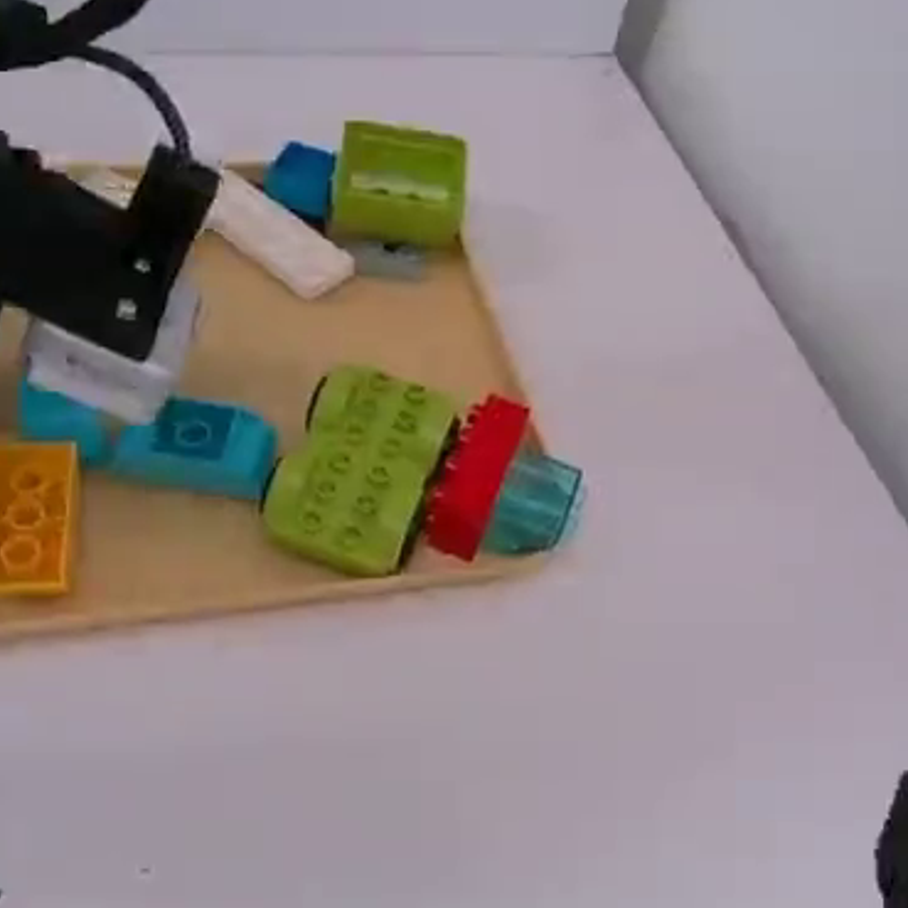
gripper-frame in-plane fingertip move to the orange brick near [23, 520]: left by 5.9 in, down by 3.9 in
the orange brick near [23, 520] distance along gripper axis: 9.6 in
